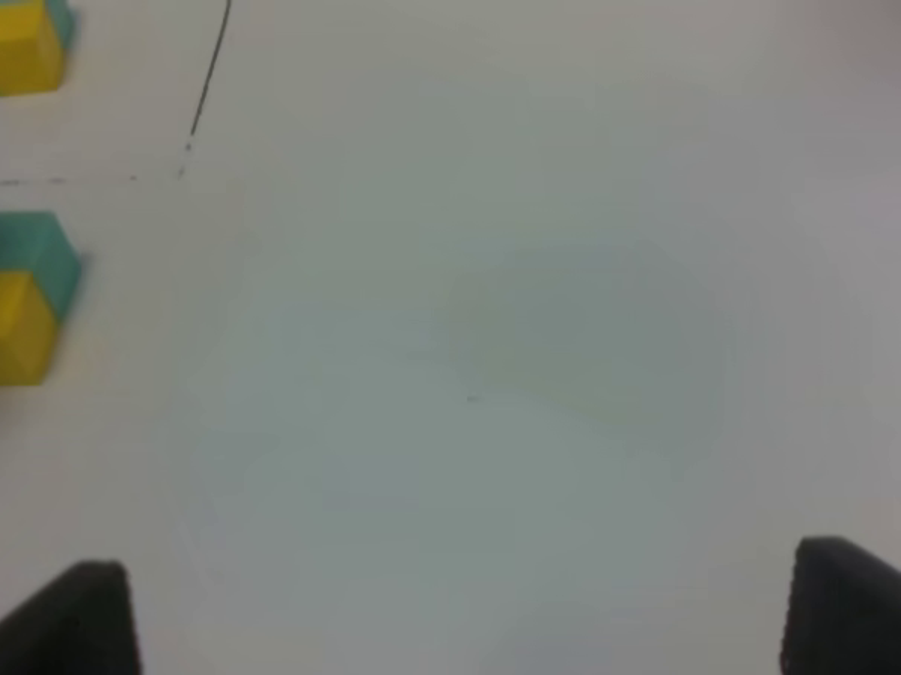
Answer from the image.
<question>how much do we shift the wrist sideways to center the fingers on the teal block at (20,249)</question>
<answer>16.4 cm left or so.</answer>
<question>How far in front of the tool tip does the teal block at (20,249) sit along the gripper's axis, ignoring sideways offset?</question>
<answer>Something like 26.4 cm.</answer>
